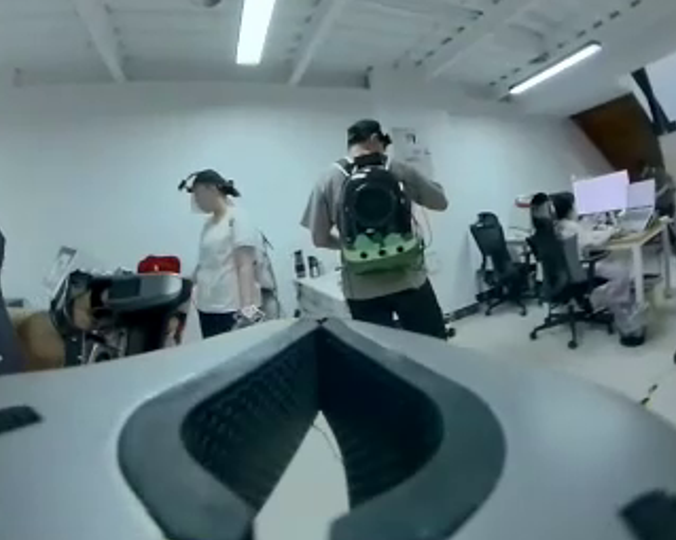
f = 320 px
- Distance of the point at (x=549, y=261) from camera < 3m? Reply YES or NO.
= YES
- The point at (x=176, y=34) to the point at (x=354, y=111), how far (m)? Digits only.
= 1.97
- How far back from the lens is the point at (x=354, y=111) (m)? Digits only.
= 3.16
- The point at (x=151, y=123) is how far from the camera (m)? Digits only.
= 2.46
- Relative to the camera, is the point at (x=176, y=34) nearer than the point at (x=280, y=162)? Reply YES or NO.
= YES
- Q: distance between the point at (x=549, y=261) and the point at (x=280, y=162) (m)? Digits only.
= 2.52
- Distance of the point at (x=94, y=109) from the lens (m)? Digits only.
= 2.25
